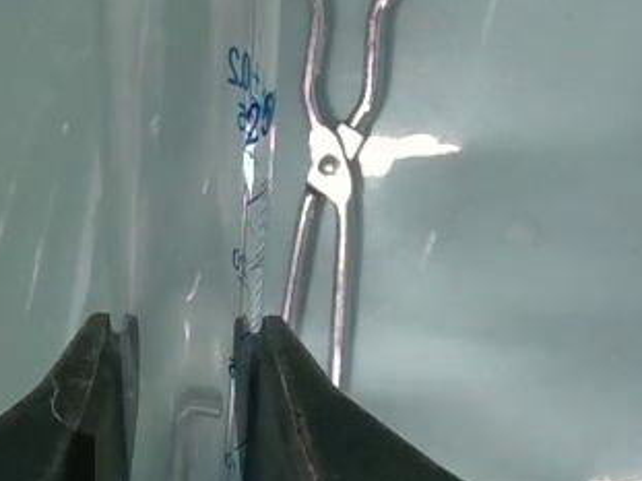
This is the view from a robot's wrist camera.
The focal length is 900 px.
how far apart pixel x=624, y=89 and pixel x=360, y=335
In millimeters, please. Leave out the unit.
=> 85
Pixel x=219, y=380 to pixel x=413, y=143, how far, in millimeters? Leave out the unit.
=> 111
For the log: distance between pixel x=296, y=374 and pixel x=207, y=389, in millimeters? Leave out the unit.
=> 16
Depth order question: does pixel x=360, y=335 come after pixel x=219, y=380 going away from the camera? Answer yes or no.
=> yes
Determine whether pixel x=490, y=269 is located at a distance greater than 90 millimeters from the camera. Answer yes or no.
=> yes
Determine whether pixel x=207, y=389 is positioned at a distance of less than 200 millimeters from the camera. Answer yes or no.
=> yes
